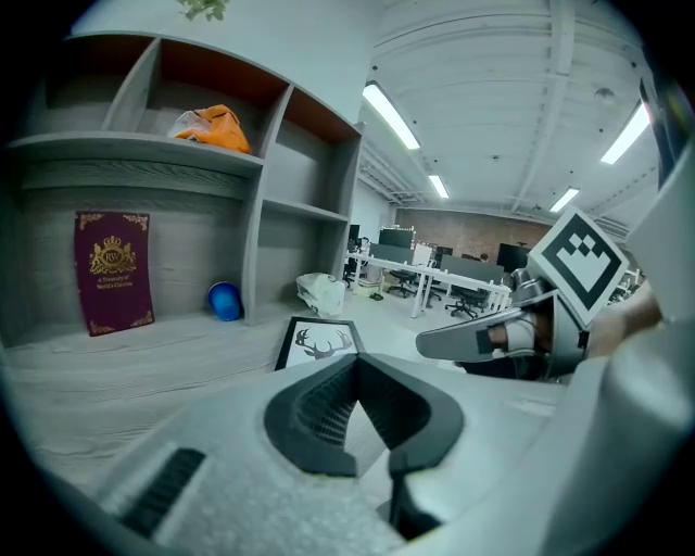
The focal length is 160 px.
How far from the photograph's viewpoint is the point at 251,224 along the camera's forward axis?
0.282m

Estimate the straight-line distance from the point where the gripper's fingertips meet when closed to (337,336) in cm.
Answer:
23.5

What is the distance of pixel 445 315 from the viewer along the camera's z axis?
262.1 centimetres

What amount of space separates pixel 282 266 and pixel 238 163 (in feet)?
0.987

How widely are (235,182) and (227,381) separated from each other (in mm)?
402

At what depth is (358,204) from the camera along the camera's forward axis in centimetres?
423.9

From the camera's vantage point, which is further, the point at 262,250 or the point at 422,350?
the point at 262,250

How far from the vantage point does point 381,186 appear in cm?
418.7

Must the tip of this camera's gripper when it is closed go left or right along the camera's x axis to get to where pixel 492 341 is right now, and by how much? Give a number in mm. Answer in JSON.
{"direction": "right", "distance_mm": 95}

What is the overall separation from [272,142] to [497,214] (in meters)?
5.545

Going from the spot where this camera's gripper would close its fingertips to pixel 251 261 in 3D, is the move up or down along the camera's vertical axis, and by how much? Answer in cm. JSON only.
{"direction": "up", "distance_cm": 8.0}

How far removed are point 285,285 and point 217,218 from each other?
26.7 centimetres

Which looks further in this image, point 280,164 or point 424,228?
point 424,228

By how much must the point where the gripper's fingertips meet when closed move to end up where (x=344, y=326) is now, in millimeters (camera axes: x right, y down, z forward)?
(-24, 68, 268)

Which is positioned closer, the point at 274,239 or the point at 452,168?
the point at 274,239

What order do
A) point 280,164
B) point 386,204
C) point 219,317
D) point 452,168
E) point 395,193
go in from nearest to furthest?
point 219,317
point 280,164
point 452,168
point 395,193
point 386,204

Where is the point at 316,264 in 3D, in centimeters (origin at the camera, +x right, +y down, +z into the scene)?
(-12.0, -3.7, 55.4)

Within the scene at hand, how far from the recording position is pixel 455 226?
428.9 centimetres

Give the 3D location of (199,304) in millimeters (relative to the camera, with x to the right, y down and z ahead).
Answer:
(-374, 73, 314)

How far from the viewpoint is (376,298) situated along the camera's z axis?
303.6 centimetres

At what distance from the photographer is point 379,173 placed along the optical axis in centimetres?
354.6

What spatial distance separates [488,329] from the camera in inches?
3.84

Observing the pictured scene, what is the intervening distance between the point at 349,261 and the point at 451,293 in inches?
110.82

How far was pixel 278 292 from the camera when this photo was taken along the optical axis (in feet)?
1.580

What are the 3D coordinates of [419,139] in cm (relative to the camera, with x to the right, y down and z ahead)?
(109.9, -219.4, 208.4)

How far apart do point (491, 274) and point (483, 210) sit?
3.429 m

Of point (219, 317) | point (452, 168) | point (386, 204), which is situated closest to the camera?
point (219, 317)
